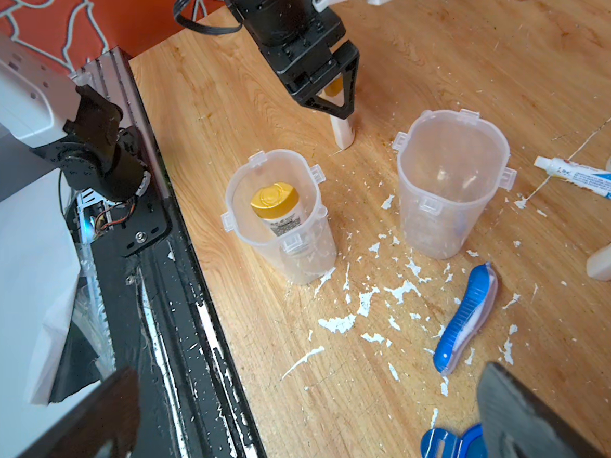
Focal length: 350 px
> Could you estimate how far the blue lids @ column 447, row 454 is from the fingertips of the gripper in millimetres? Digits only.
278
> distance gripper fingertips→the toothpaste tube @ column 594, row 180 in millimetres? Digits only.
396
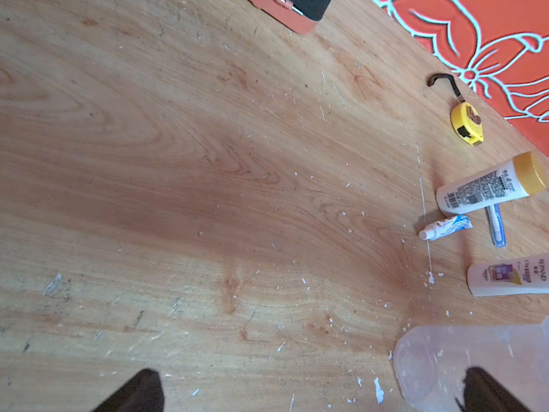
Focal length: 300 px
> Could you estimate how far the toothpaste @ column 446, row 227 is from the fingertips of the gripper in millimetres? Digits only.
328
